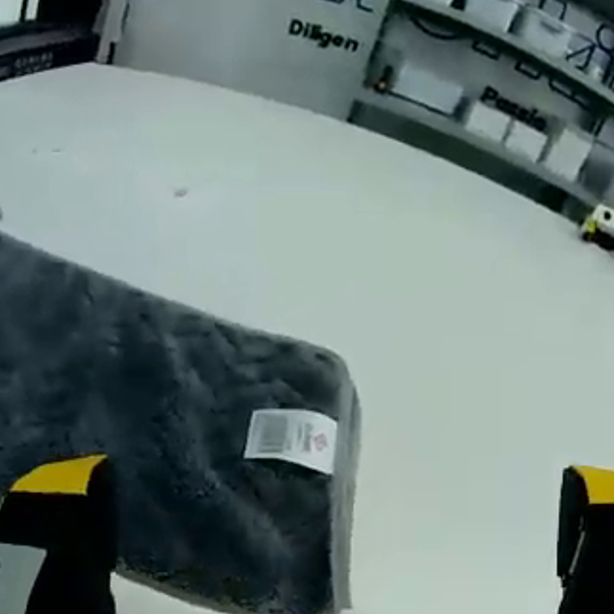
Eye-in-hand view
Find the depth of the towel. -> Around 183 millimetres.
Quick question, how long is the white label? -> Around 46 millimetres.
If I'm looking through this camera, how far away is the white label? -> Around 193 millimetres.
